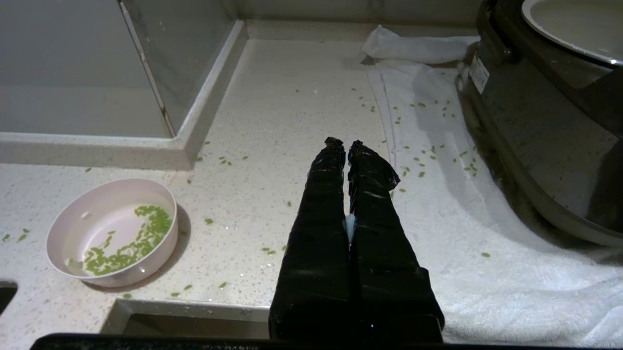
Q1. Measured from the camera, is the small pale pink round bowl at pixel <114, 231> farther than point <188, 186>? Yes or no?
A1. No.

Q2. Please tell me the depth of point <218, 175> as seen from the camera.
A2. Approximately 41.9 cm.

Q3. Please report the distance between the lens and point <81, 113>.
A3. It's 37.7 cm away.

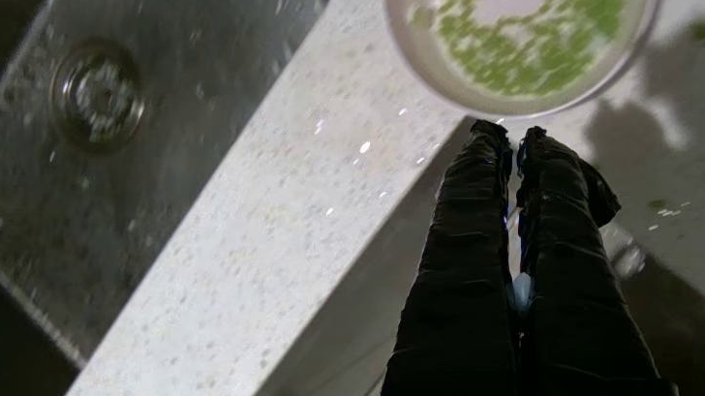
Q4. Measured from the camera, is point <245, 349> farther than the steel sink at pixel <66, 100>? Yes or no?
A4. No.

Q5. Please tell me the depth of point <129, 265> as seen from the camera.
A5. Approximately 68.6 cm.

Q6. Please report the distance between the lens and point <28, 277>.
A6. It's 73.8 cm away.

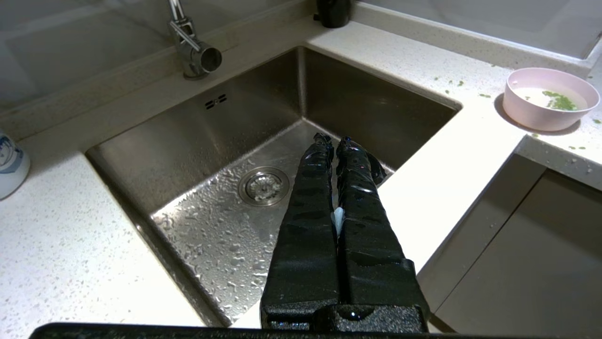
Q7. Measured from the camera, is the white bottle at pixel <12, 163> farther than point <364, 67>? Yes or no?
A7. No.

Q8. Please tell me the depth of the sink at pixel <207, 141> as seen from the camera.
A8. Approximately 63.6 cm.

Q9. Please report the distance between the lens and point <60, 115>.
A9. It's 51.7 cm away.

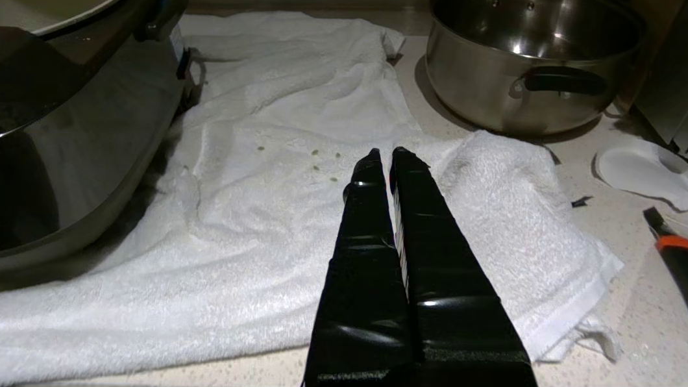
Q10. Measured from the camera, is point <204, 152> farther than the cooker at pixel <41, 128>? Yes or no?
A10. Yes.

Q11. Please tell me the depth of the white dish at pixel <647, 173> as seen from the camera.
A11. Approximately 44.7 cm.

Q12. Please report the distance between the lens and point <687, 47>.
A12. It's 42.2 cm away.

